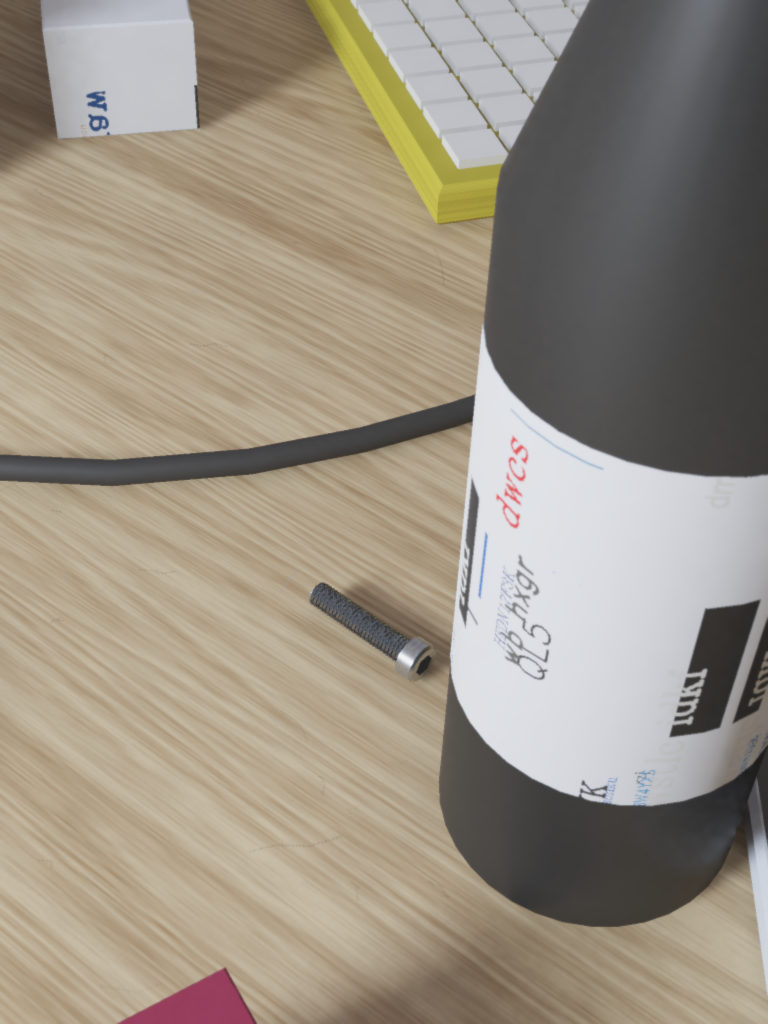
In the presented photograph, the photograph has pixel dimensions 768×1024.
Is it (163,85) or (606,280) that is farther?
(163,85)

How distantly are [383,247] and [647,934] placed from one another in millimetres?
232

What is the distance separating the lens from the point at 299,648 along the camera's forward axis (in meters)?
0.313

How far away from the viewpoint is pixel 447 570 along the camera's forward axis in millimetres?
331

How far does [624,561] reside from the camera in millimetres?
200

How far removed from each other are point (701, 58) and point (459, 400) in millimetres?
209

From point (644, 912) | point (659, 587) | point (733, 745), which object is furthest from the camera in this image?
point (644, 912)

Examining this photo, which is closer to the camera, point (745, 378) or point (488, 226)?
point (745, 378)

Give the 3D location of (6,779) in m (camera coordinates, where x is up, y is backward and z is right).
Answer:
(-0.054, -0.286, -0.076)

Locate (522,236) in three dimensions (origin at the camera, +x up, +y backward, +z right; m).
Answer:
(0.035, -0.182, 0.018)

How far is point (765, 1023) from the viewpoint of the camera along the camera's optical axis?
253mm

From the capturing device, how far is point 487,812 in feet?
0.848

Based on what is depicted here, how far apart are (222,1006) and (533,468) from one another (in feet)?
0.313

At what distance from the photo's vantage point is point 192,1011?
0.216 metres

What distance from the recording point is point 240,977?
257 millimetres

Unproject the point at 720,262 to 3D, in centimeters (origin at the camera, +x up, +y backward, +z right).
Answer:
(2.9, -16.7, 4.0)

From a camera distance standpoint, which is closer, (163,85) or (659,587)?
(659,587)

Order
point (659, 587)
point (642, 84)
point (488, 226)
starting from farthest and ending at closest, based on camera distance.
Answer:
point (488, 226), point (659, 587), point (642, 84)

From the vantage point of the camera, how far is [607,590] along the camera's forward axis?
0.671 ft

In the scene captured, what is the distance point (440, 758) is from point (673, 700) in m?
0.084

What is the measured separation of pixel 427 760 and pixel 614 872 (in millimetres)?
52

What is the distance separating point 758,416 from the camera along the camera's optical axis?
17.9 centimetres
